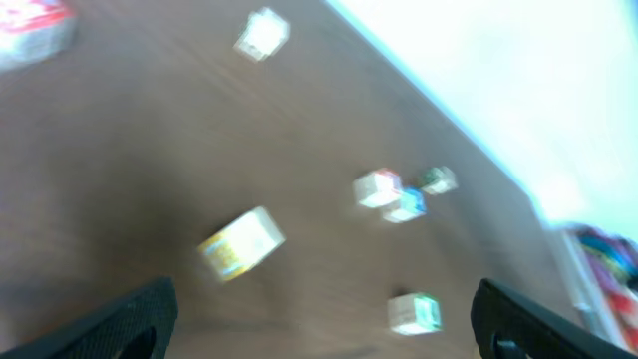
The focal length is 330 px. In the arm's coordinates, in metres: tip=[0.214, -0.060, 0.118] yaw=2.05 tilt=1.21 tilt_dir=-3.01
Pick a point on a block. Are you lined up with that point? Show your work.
Block: at (413, 308)
Spot straight below the gripper: (155, 344)
Offset right in the image ≈ 0.213 m
Offset up in the image ≈ 0.050 m
Image right, in the arm's axes = (cos(yaw), sin(yaw)) = (cos(2.05), sin(2.05)) = (-0.461, 0.887)
Image up, in the arm's axes = (-sin(yaw), cos(yaw)) = (-0.887, -0.461)
Move = offset right * image right + offset up * image up = 0.213 * (-0.461, 0.887) + 0.050 * (-0.887, -0.461) = (-0.143, 0.166) m
Goal = tip + move = (0.214, -0.060) + (-0.143, 0.166) = (0.071, 0.106) m
Distance to move = sqrt((-0.143)^2 + 0.166^2) = 0.219 m
Lined up (within 0.02 m)? 0.219 >= 0.02, so no
